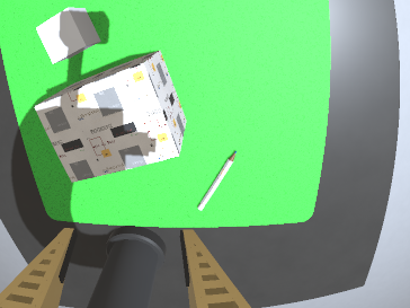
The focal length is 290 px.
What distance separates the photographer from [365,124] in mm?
326

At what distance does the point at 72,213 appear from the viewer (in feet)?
1.298

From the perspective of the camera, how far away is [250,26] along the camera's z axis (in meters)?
0.278

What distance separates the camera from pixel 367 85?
11.98 inches

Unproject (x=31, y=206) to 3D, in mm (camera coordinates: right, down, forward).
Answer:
(-270, 89, 395)

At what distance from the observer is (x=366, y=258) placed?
0.434 metres

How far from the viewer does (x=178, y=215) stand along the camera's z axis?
0.387m

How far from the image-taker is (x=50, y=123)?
0.770 feet

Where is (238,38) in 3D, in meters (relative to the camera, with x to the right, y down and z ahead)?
(0.038, -0.118, 0.284)

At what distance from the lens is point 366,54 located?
288 millimetres

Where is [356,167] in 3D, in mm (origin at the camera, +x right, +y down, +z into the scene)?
(203, 22, 353)

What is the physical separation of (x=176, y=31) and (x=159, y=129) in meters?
0.116

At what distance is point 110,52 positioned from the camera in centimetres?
29.0
